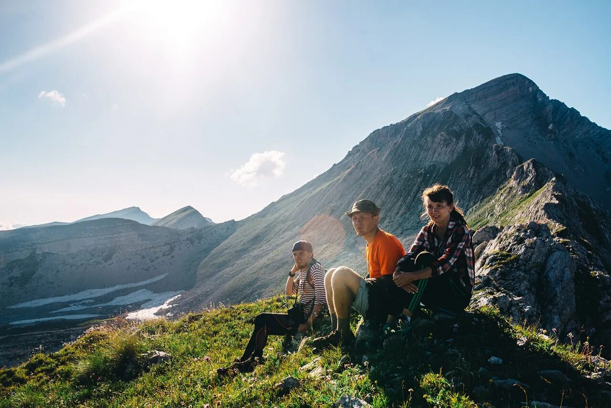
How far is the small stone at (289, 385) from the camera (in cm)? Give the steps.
Edge pixels: (277, 392), (299, 379)
True span ≈ 35.6 cm
Apparent span = √((299 - 277)² + (392 - 379)²) = 26 px
Focal length ≈ 280 px
Depth = focal length · true span / apparent span = 280 · 35.6 / 26 = 383.4 cm
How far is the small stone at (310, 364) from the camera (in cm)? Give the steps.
Edge pixels: (300, 370), (321, 357)
True span ≈ 40.1 cm
Apparent span = √((321 - 300)² + (370 - 357)²) = 25 px
Depth = focal length · true span / apparent span = 280 · 40.1 / 25 = 449.1 cm
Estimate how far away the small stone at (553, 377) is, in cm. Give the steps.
Edge pixels: (538, 374), (567, 377)
True span ≈ 34.5 cm
Apparent span = √((567 - 538)² + (377 - 374)²) = 29 px
Depth = focal length · true span / apparent span = 280 · 34.5 / 29 = 333.1 cm
